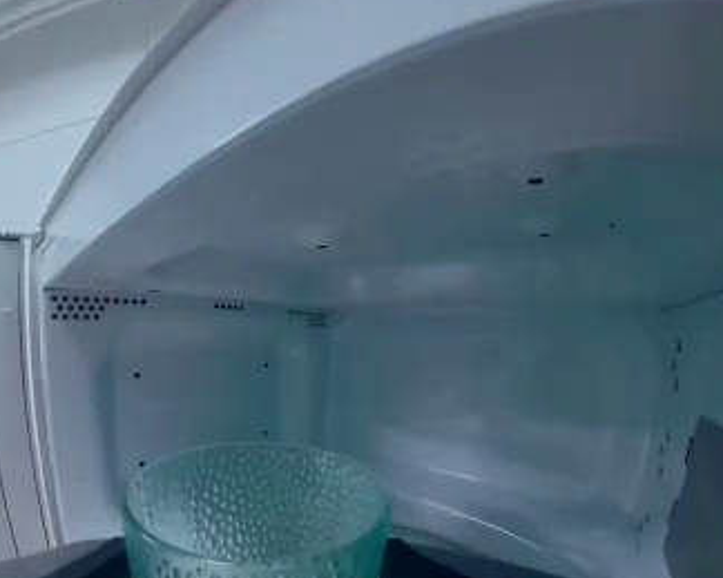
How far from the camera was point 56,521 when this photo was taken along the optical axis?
0.10 metres

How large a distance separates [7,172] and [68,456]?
225.5 cm

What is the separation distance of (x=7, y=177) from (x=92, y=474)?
2.24m

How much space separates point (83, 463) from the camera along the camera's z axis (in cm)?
12.5

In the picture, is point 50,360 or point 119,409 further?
point 119,409

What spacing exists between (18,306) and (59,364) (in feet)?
0.12

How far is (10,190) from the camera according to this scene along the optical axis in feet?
4.10

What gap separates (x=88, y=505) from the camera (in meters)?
0.12

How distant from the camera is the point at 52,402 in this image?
0.12 m

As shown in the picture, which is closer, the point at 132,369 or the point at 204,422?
the point at 132,369

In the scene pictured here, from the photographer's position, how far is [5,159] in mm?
1271

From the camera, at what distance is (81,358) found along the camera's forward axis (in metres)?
0.14

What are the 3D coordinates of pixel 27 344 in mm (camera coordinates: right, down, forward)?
(-166, 19, 116)

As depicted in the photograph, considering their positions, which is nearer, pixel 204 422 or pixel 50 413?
pixel 50 413

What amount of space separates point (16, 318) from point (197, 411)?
139mm

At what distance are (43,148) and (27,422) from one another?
6.977 feet

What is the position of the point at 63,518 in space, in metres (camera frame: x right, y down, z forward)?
(-0.158, 0.122, 0.107)

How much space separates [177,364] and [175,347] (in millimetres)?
13

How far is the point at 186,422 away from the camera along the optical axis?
0.663 ft

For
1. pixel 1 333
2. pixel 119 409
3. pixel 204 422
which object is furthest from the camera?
pixel 204 422

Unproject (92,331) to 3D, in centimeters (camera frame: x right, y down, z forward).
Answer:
(-14.5, 1.7, 14.6)

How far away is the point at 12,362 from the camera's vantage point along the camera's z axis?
0.353 ft

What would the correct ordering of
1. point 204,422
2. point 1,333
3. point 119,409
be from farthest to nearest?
1. point 204,422
2. point 119,409
3. point 1,333
